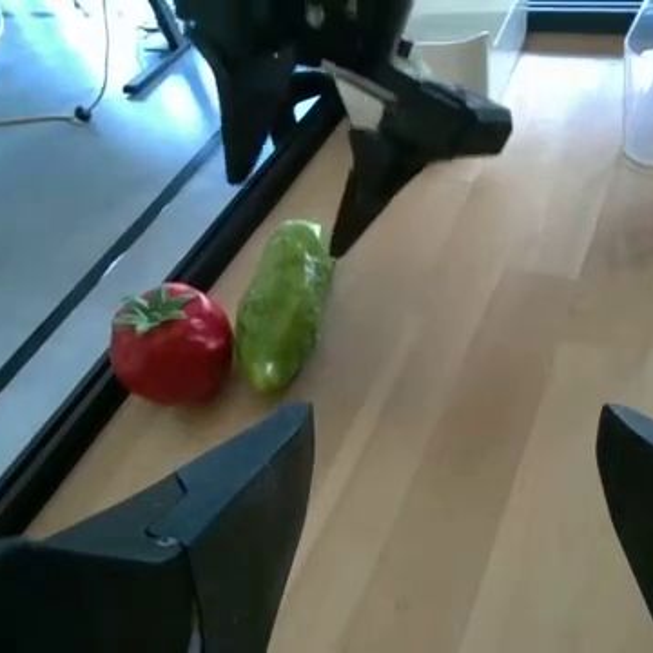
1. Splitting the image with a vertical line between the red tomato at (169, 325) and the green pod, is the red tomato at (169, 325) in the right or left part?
left
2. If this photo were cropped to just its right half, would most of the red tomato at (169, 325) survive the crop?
no
